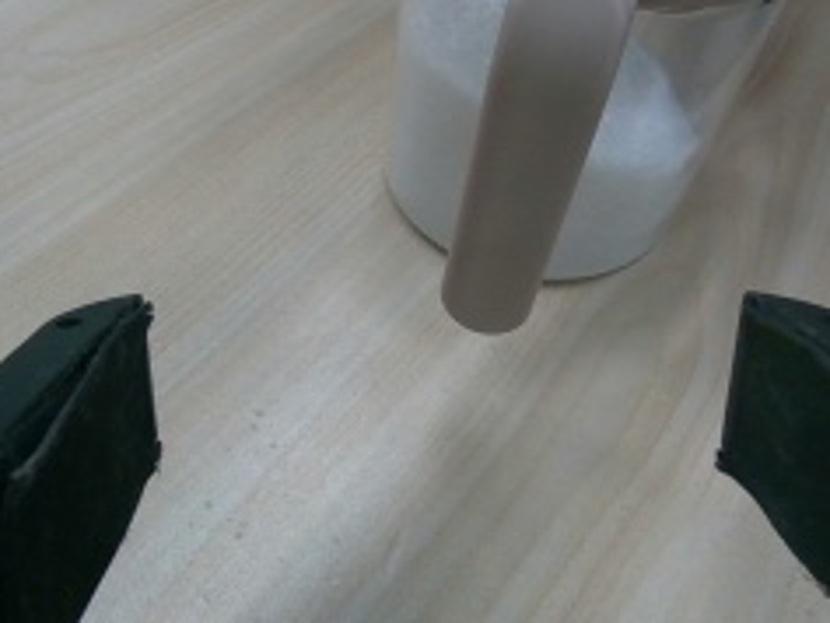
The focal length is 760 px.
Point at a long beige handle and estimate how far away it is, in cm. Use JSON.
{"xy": [569, 8], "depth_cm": 10.8}
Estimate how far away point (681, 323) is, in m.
0.188
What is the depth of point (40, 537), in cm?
6.7
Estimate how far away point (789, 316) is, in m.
0.086
